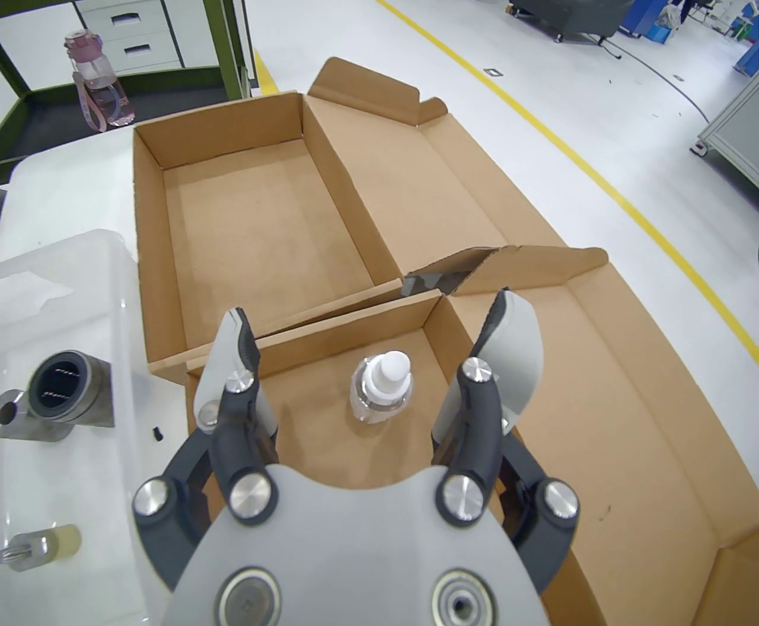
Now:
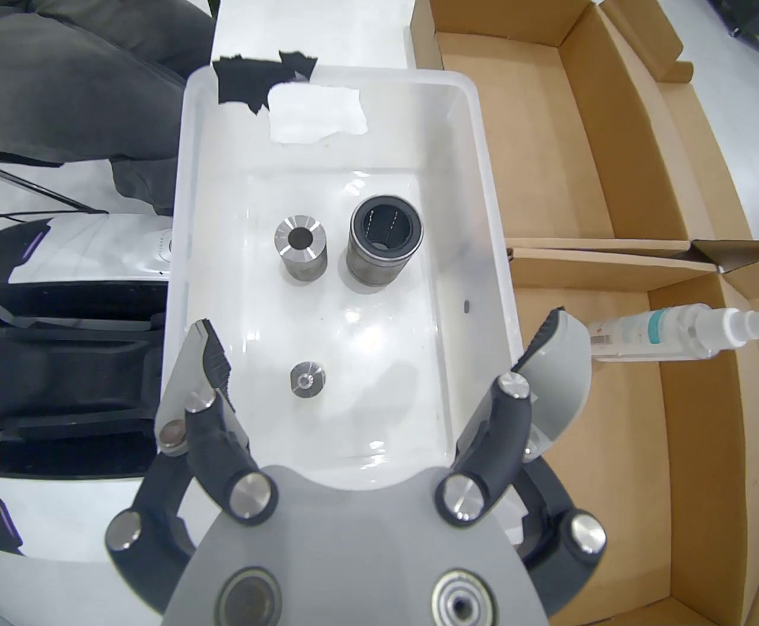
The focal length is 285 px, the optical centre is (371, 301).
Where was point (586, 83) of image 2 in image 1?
[320, 161]
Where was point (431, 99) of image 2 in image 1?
[96, 252]
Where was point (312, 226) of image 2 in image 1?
[16, 398]
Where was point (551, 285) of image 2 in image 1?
[304, 362]
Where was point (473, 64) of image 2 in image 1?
[219, 182]
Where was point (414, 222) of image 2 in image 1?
[83, 370]
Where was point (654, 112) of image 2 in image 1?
[370, 165]
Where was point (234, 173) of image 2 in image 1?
out of view
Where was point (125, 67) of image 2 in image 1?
out of view
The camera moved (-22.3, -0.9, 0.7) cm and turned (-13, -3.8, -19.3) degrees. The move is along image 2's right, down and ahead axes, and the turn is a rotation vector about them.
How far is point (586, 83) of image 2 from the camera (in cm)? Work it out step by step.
Same point in image 1: (320, 161)
Lens distortion: too large to triangulate
Depth by eye ≈ 31.1 cm
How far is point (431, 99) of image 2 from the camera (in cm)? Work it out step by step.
Same point in image 1: (96, 252)
Lens distortion: too large to triangulate
Depth by eye ≈ 20.7 cm
